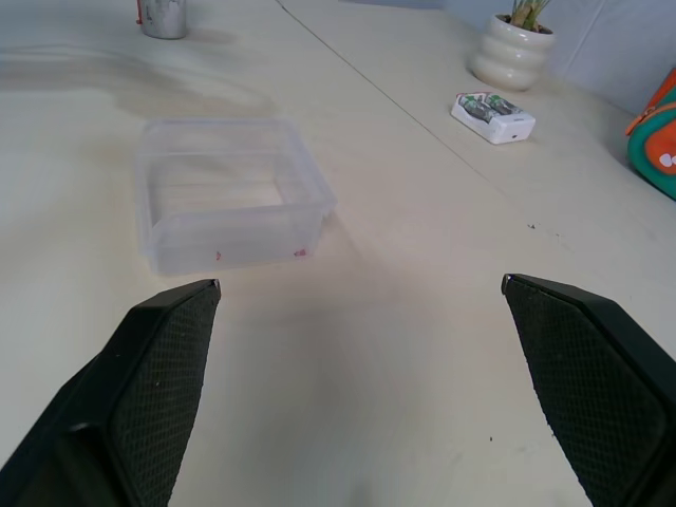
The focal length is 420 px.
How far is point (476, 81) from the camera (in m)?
0.63
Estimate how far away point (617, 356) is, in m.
0.06
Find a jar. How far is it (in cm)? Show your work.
Location: (164, 17)
Opposite edges: (136, 20), (186, 20)
Apparent size = 186 - 136 = 50 px
Physical size ~ 5.7 cm
Depth = focal length * physical size / apparent size = 420 * 5.7 / 50 = 47.9 cm
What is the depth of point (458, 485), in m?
0.19
